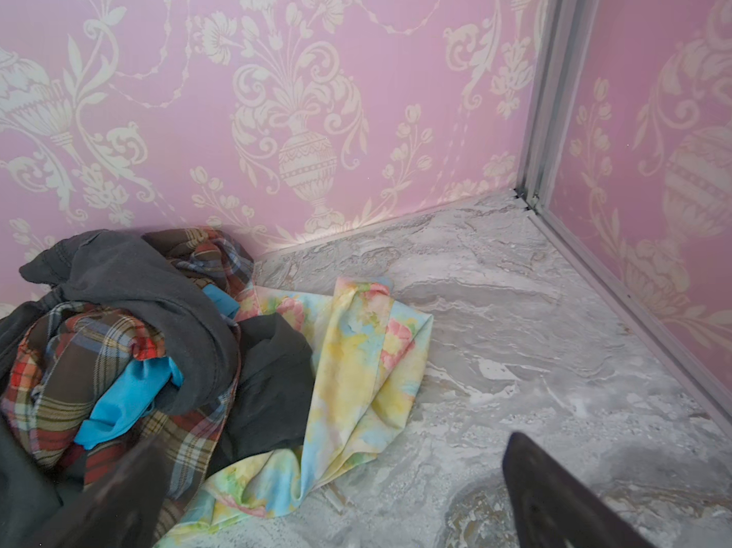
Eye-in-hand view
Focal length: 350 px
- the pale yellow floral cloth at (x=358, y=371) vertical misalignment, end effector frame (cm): down: 15
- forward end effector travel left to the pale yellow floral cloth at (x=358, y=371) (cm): 18
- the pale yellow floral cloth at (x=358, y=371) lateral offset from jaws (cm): right: 3
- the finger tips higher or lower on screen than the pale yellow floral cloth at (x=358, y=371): lower
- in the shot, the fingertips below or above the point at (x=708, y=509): above
